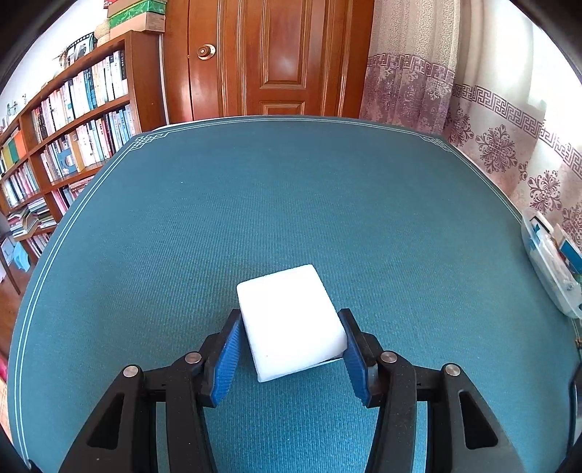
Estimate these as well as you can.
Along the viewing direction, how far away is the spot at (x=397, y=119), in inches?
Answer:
It's about 19.2 inches away.
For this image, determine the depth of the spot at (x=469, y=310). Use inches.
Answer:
It's about 5.6 inches away.
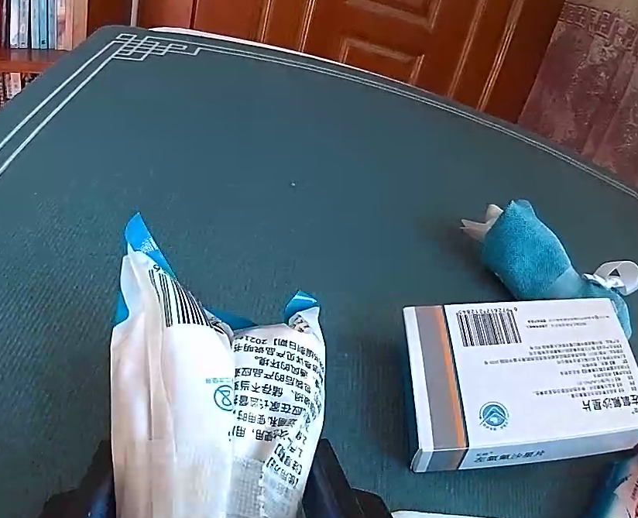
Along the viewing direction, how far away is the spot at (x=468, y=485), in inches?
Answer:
It's about 6.4 inches away.
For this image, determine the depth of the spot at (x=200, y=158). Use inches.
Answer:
It's about 10.7 inches away.
